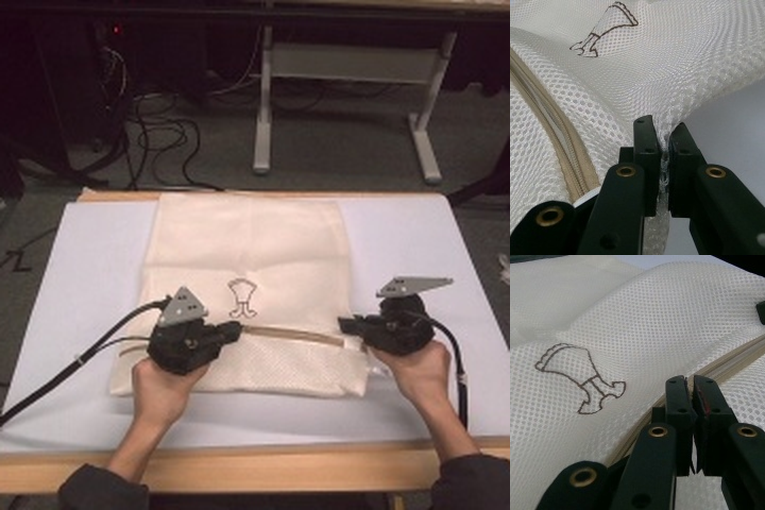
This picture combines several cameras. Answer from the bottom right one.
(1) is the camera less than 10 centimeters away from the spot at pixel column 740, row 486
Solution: Yes
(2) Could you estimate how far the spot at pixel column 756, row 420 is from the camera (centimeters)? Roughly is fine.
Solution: 12 centimeters
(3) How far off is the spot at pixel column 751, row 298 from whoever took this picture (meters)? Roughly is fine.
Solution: 0.20 meters
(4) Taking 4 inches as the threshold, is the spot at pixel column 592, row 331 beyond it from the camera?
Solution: Yes
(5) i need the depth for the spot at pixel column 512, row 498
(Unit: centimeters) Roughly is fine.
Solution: 14 centimeters
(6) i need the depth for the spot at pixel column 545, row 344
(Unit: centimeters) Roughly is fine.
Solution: 23 centimeters
